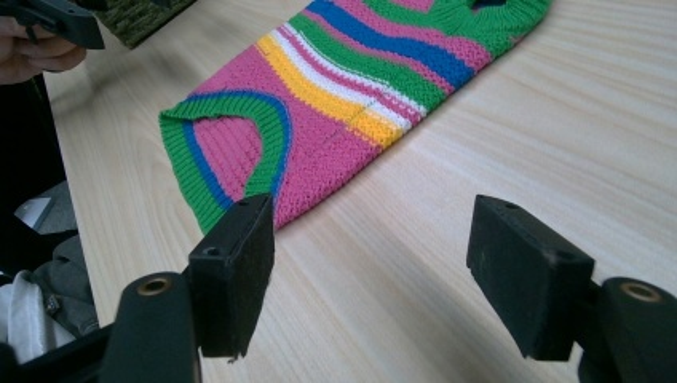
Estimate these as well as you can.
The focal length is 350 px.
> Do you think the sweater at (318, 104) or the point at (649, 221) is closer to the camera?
the point at (649, 221)
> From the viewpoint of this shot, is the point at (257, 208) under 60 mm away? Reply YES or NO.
NO
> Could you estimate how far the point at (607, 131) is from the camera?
146 mm
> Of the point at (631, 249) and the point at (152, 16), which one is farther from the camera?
the point at (152, 16)
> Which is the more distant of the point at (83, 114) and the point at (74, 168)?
the point at (83, 114)
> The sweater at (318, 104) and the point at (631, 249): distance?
164 mm
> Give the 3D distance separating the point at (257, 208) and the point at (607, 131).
150 mm
